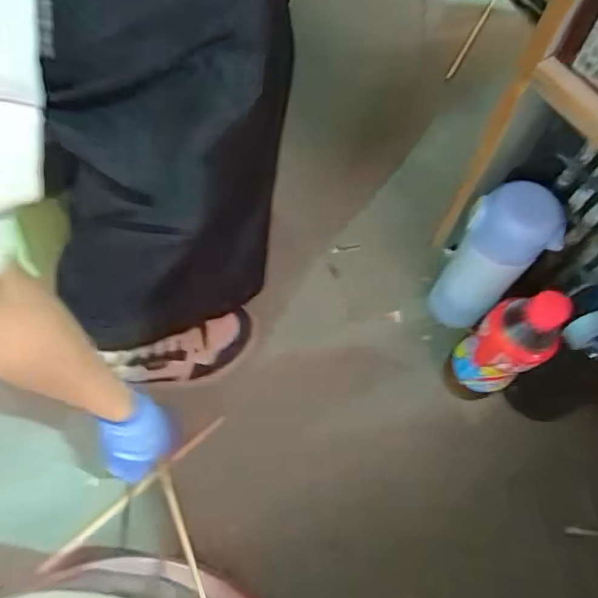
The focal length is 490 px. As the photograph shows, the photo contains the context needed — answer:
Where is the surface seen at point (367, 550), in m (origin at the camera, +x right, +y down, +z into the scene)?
(0.081, 0.300, 0.578)

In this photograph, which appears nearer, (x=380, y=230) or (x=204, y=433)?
(x=204, y=433)

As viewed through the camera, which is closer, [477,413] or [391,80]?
[477,413]

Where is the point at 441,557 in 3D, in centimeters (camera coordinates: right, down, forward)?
(16.1, 29.2, 54.8)

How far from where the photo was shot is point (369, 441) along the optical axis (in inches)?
24.48

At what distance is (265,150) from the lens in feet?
1.35

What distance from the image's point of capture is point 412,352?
62.5 cm

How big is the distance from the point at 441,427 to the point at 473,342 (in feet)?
0.50

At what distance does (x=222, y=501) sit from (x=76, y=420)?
0.20 metres

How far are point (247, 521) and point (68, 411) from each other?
10.07 inches

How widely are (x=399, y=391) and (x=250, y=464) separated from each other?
8.40 inches

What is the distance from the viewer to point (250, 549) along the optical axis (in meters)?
0.58

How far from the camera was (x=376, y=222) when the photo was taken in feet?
2.28

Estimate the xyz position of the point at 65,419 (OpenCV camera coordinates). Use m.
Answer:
(-0.279, 0.145, 0.580)

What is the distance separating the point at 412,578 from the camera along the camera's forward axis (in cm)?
55.1

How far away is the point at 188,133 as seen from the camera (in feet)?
1.07

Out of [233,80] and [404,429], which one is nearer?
[233,80]

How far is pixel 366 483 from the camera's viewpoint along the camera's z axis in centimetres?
60.7

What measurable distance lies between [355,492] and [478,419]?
17.6 centimetres

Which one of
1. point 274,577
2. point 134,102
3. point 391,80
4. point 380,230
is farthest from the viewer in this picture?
point 391,80

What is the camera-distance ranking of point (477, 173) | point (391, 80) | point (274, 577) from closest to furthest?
point (477, 173) → point (274, 577) → point (391, 80)

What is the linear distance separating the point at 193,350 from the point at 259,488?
0.21 meters

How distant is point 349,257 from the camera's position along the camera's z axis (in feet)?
2.24
